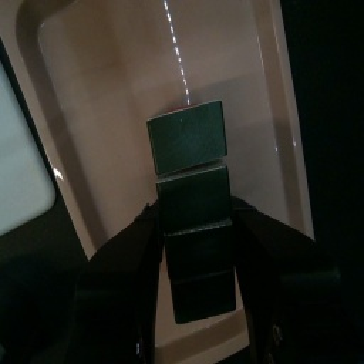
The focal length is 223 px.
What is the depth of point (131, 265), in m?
0.077
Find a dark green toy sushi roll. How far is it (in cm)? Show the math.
Pixel: (189, 143)
Endpoints: (151, 147), (224, 129)
Span in the image = sqrt((224 - 151)^2 + (147 - 129)^2) = 75 px
Actual span: about 3.6 cm
Distance from the camera = focal length * actual span / span in the image = 223 * 3.6 / 75 = 10.7 cm
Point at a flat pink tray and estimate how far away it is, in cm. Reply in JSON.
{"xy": [128, 86], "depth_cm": 13.9}
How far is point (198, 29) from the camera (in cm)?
14.0
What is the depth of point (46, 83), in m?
0.129
